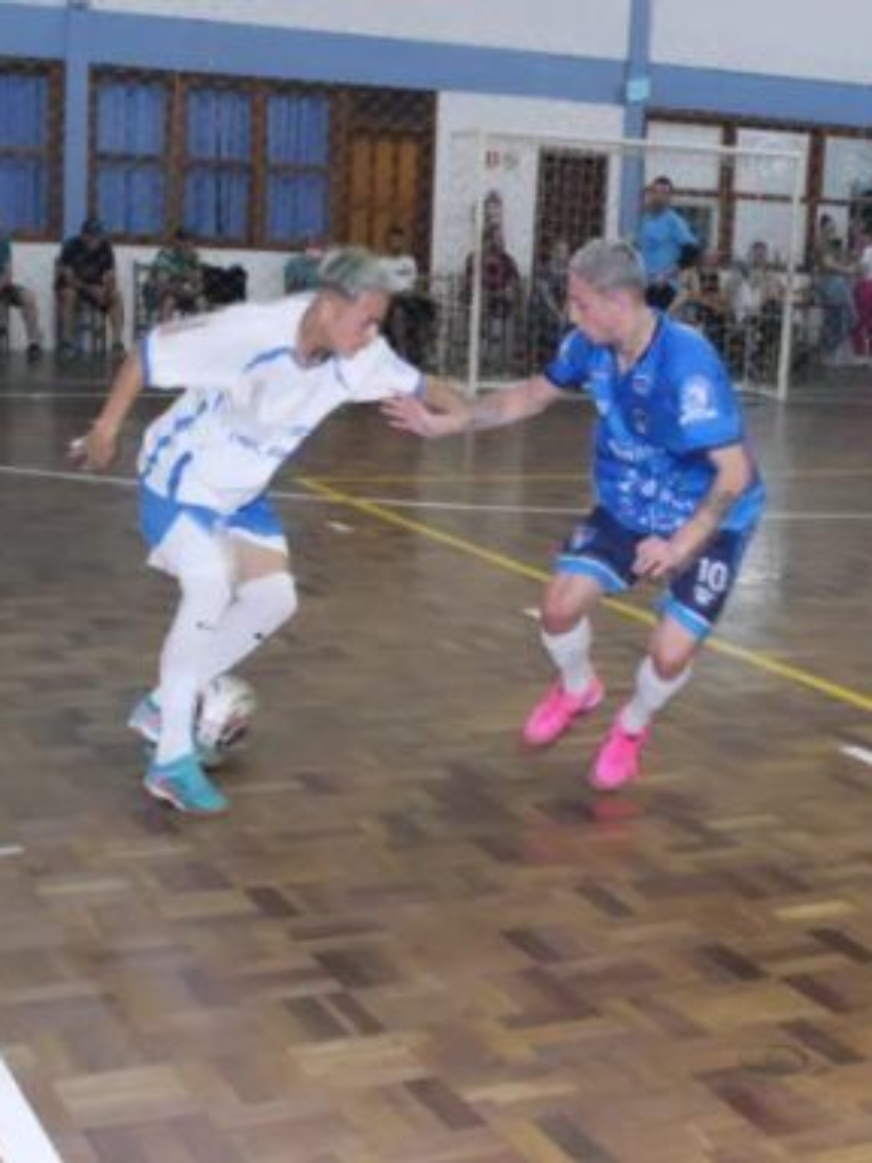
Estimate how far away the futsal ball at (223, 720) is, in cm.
566.0
